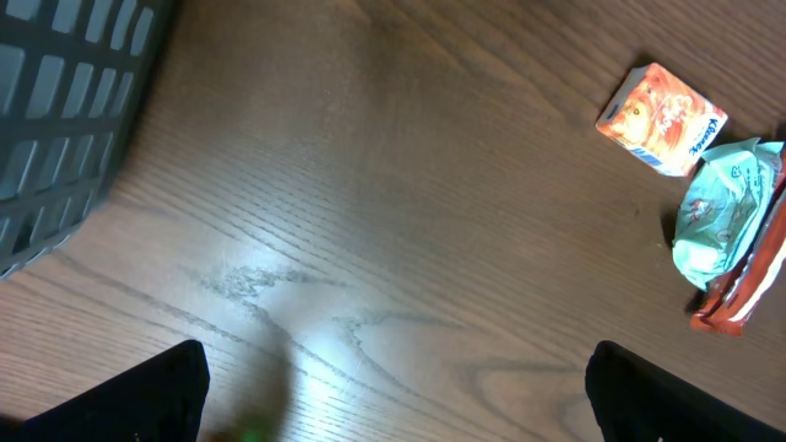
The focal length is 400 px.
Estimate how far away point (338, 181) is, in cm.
29.9
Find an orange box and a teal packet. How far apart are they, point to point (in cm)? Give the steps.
Orange box: at (661, 120), depth ≈ 28.3 cm
Teal packet: at (732, 186), depth ≈ 29.6 cm
Offset in the image plane ≈ 7.8 cm
Depth offset = 29.6 - 28.3 = 1.3 cm
Distance = √(offset in the image plane² + depth offset²) = √(7.8² + 1.3²) = 7.9 cm
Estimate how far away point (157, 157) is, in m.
0.283
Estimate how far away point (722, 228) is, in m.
0.302
